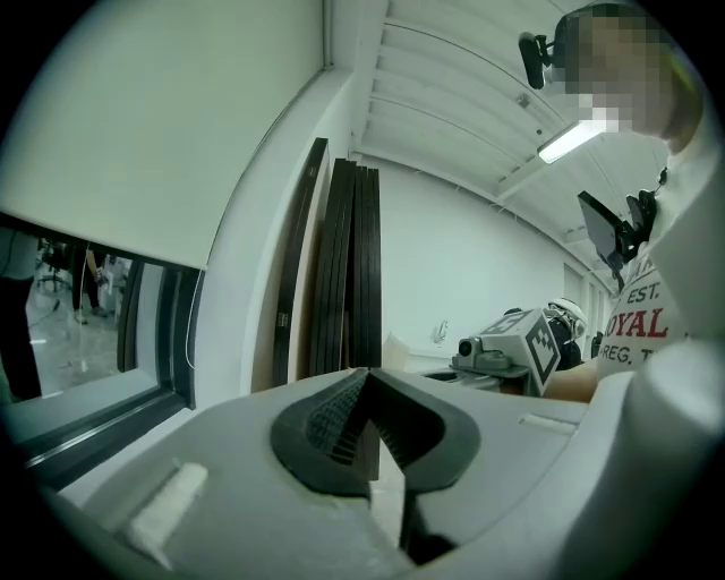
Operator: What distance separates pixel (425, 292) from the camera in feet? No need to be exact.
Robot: Around 5 feet.
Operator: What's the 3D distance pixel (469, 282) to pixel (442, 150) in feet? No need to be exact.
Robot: My estimate is 5 feet.
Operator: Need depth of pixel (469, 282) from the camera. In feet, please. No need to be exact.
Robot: The depth is 6 feet.
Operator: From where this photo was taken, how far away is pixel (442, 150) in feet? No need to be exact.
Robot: Roughly 5 feet from the viewpoint.
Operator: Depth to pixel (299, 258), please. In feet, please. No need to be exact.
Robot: Roughly 2 feet from the viewpoint.
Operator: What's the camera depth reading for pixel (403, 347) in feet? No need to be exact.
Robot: The depth is 4 feet.
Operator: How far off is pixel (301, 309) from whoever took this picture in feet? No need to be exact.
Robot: 2 feet or so.
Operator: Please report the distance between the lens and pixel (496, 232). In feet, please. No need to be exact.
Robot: Pixel (496, 232) sits about 6 feet away.
